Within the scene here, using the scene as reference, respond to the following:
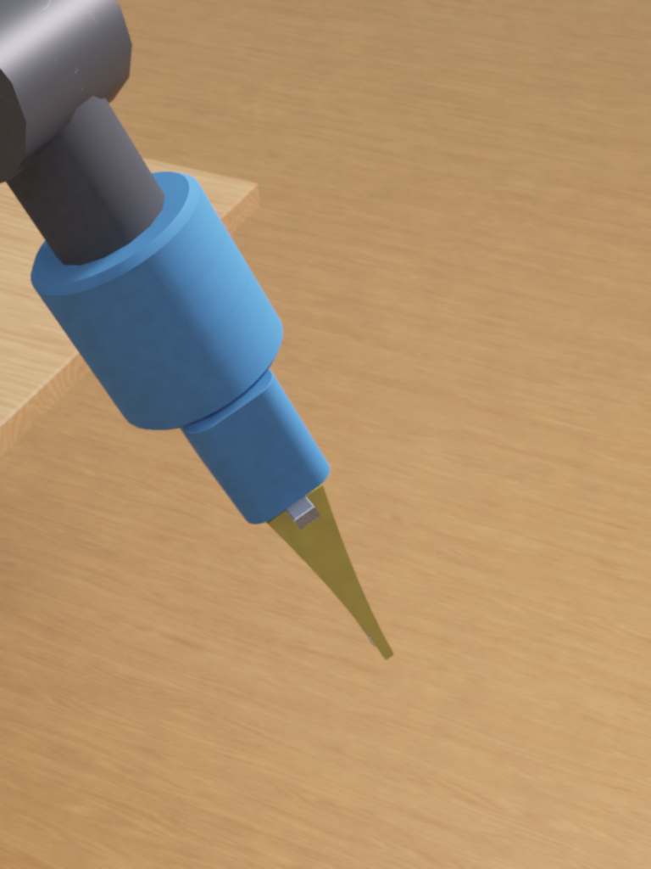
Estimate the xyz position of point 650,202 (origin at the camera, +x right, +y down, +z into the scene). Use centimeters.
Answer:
(60.9, -43.4, 291.7)

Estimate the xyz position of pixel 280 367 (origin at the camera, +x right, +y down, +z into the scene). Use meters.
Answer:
(-0.074, -0.108, 2.534)

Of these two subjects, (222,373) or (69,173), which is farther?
(222,373)

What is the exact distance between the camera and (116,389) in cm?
59.3

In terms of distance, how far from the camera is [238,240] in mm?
2854

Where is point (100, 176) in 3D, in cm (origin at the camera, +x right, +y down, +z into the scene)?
(-7.9, -9.1, 55.0)

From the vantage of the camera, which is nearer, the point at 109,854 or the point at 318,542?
the point at 318,542

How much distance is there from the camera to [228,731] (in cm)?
192.9

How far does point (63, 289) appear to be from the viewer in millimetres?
563

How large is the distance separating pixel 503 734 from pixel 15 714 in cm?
61.0

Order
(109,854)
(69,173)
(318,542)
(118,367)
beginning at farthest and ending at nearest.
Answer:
(109,854), (318,542), (118,367), (69,173)

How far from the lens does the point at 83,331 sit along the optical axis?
574 mm

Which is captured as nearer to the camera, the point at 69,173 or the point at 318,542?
the point at 69,173

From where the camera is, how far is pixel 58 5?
52.8cm

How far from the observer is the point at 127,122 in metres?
3.241

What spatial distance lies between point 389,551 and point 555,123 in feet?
4.380

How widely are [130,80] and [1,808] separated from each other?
77.75 inches

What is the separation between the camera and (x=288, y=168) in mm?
3064

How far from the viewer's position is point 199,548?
7.203ft

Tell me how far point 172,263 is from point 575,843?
4.506 ft

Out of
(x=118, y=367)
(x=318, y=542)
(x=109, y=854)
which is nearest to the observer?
(x=118, y=367)

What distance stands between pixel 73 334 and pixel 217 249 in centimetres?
6.3

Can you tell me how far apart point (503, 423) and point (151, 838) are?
2.965 ft
